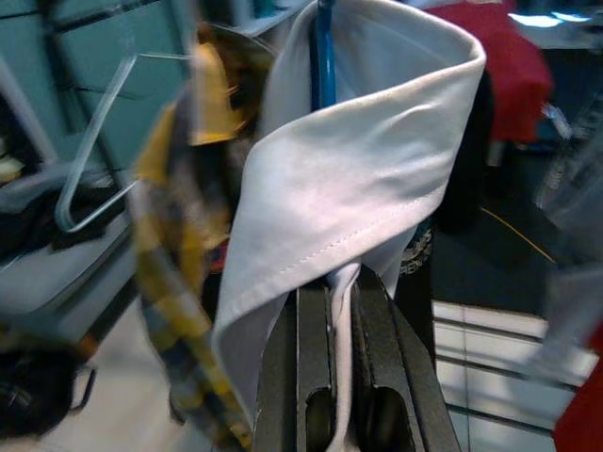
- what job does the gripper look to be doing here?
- Handling a hanging garment
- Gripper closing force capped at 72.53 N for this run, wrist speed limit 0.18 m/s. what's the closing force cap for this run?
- 72.53 N
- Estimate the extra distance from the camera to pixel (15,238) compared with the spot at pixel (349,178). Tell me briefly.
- It's 0.719 metres farther away.
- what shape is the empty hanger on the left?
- Roughly triangular, rounded corners
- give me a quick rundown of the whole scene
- A dark gripper in the foreground has pale fabric pinched between its fingers. Behind it are other clothes, including a yellow and grey plaid one and something red, plus an empty hanger on the left. The background is blurry, with teal panels and a light floor.
